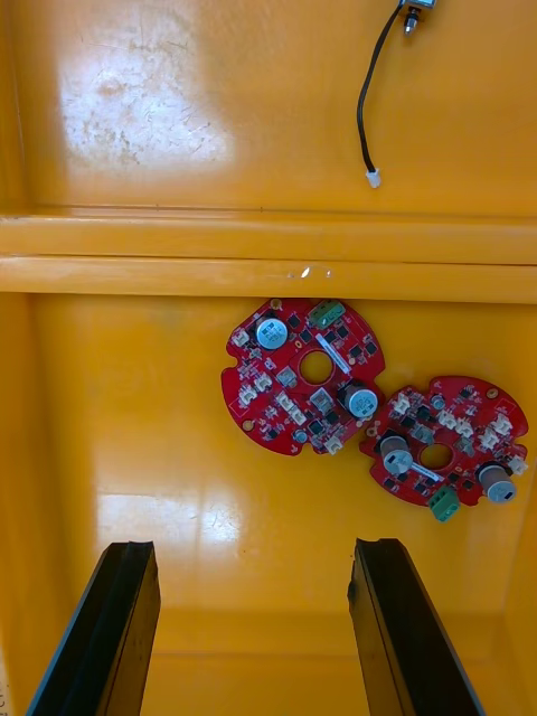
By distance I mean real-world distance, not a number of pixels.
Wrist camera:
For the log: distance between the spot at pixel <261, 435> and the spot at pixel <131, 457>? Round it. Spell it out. three inches
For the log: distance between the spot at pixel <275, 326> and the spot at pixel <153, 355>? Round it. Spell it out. three inches
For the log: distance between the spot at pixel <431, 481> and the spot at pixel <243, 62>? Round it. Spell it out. ten inches
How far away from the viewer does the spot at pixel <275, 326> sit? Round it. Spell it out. nine inches
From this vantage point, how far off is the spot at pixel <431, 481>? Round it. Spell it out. eleven inches
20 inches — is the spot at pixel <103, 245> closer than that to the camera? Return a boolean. true
